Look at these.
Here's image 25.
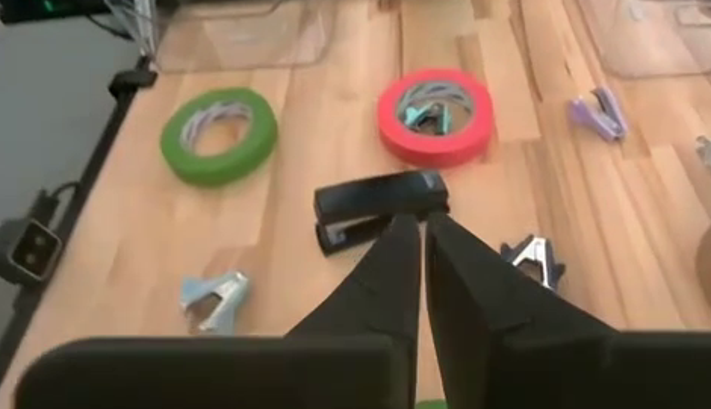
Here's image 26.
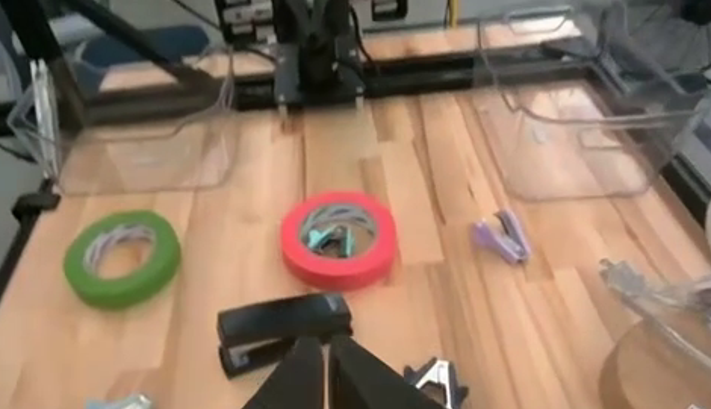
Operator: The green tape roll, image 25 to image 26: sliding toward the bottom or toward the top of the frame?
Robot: Toward the bottom.
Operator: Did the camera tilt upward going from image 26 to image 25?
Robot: No.
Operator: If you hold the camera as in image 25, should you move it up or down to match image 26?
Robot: Up.
